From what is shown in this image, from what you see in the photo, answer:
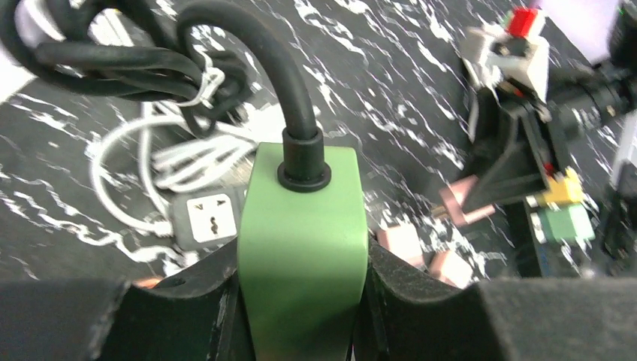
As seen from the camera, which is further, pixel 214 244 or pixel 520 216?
pixel 520 216

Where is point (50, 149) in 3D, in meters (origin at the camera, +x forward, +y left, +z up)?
(0.276, 0.225, 0.030)

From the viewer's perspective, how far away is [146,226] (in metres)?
0.28

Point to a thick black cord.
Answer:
[296,83]

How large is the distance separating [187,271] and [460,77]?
1.656ft

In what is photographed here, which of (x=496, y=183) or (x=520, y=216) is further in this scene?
(x=520, y=216)

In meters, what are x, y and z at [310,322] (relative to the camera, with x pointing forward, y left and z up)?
(0.094, 0.001, -0.040)

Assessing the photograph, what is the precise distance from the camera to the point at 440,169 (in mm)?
434

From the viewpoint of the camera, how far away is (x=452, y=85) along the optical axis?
47.2 centimetres

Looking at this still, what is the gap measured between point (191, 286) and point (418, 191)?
0.37 metres

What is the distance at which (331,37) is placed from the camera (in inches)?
16.04

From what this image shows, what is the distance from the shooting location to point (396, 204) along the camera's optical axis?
397mm

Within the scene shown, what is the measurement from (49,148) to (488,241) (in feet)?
1.67

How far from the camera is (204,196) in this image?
10.93 inches

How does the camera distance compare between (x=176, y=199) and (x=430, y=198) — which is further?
(x=430, y=198)

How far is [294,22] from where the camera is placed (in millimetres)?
391

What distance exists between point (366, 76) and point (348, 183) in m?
0.35

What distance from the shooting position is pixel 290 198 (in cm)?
9.1
